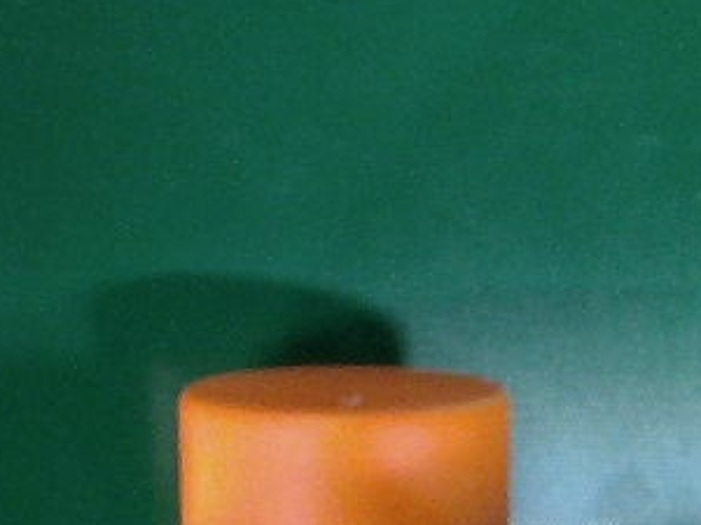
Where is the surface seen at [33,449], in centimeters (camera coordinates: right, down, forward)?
(-4.9, 2.9, 16.2)

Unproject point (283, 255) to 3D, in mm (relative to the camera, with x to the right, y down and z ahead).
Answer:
(-10, -1, 168)

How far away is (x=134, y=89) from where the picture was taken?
0.532ft

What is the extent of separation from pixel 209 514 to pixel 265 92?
65 millimetres

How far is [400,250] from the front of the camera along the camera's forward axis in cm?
17.2

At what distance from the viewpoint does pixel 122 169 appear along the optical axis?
162 millimetres

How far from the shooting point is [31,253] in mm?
160

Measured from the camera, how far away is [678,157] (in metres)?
0.18

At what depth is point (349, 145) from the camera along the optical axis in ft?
0.56

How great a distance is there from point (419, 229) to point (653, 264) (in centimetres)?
3.9

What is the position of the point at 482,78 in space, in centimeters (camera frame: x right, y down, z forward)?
(2.0, -2.8, 17.3)

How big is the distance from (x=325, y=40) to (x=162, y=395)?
6.0cm

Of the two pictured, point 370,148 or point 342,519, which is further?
point 370,148

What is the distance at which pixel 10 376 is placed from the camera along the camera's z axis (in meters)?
0.16

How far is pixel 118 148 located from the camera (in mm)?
162

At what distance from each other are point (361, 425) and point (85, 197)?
2.32 inches

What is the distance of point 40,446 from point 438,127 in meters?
0.08

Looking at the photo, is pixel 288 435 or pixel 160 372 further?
pixel 160 372

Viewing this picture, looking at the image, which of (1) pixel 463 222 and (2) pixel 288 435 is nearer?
(2) pixel 288 435

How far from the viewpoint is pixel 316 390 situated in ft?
0.48

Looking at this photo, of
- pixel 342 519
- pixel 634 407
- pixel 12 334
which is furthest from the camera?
pixel 634 407

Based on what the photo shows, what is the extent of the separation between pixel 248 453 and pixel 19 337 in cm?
4.7

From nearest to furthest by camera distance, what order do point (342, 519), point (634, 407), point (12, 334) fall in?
point (342, 519) → point (12, 334) → point (634, 407)
